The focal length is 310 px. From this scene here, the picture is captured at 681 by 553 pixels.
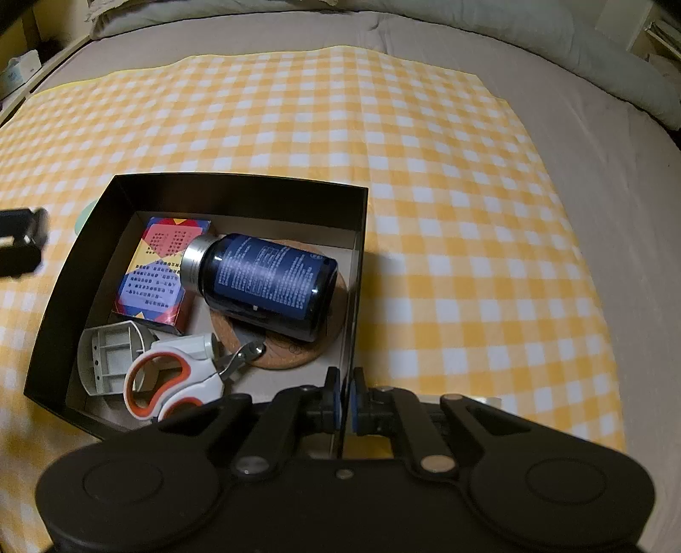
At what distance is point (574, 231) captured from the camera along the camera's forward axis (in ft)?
0.981

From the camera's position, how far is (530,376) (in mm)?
217

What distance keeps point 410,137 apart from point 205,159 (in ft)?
0.734

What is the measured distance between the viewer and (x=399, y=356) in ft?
0.707

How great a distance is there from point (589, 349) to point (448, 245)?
17.2 centimetres

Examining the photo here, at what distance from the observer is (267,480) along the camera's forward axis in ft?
0.167

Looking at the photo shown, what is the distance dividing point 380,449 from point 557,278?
234 millimetres

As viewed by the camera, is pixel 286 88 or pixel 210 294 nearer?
pixel 210 294

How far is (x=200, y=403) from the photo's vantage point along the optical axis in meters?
0.172

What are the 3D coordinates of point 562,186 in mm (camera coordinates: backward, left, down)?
(-334, -288, -145)

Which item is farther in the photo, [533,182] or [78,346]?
[533,182]

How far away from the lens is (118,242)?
0.204 m

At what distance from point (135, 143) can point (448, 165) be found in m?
0.375

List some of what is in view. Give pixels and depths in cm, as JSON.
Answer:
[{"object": "cork coaster", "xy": [290, 353], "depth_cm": 20.0}, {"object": "colourful card box", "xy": [160, 275], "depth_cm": 20.2}, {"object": "dark blue bottle", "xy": [264, 283], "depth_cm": 16.5}]

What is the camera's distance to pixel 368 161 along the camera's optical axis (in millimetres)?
294

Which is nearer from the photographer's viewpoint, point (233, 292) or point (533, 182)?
point (233, 292)

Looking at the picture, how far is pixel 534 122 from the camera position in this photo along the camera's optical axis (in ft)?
1.309

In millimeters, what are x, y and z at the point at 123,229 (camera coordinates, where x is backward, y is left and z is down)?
(-208, 182, -54)
